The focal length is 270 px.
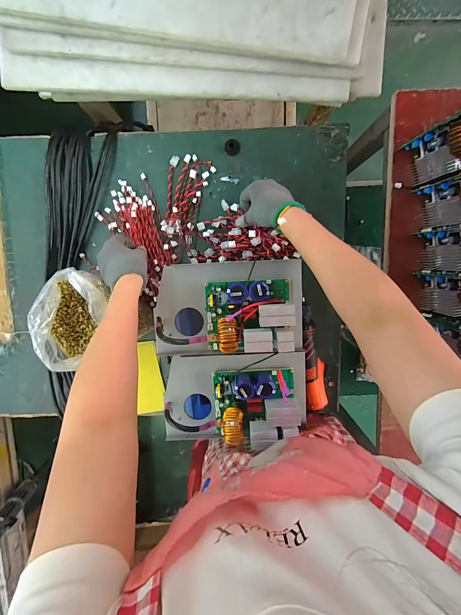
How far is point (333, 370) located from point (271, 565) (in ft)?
1.514

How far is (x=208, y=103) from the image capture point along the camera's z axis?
3.508 ft

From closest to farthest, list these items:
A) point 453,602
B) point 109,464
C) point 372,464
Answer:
point 453,602, point 372,464, point 109,464

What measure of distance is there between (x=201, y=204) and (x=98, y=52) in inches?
11.17

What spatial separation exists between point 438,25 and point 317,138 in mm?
1227

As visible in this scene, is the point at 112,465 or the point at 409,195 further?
the point at 409,195

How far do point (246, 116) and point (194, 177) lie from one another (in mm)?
749

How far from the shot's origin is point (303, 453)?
0.980 ft

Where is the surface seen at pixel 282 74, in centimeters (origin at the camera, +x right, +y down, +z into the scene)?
(8.4, -38.1, 44.0)

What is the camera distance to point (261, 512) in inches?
10.16

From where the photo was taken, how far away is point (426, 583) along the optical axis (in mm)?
157

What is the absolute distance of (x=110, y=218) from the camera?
553mm

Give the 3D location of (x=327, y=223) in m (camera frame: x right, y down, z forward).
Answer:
(0.197, -0.171, 0.549)

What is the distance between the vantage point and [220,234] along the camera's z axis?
55.3 centimetres

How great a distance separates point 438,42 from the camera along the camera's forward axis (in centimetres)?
115.2

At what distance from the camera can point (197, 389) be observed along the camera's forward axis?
52.1cm

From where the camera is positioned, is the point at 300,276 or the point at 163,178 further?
the point at 163,178

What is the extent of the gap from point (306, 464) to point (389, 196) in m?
0.472

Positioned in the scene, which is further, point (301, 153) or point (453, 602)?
point (301, 153)

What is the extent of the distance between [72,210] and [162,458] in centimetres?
135.4

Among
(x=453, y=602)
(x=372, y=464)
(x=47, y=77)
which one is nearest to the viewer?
(x=453, y=602)

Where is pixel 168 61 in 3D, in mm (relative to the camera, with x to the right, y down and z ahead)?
(-101, -399, 438)

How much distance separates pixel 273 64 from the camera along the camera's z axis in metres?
0.432
